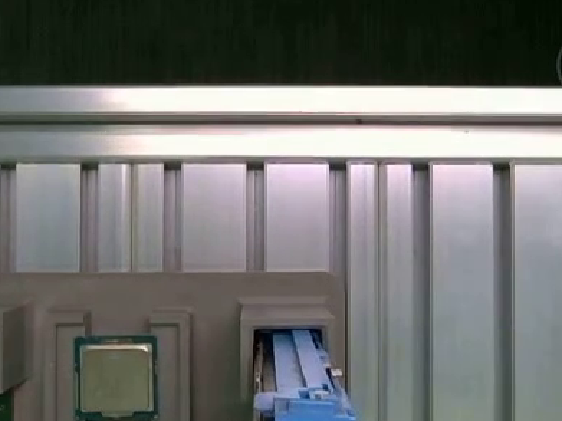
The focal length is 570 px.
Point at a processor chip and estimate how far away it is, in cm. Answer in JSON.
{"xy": [115, 377], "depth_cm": 25.0}
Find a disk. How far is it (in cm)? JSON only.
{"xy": [305, 408], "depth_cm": 12.9}
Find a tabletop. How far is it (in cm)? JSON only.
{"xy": [498, 286], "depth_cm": 27.4}
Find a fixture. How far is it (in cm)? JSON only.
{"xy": [197, 301], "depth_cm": 26.2}
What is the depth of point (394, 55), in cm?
107.2
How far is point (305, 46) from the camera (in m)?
1.069
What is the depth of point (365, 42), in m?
1.071
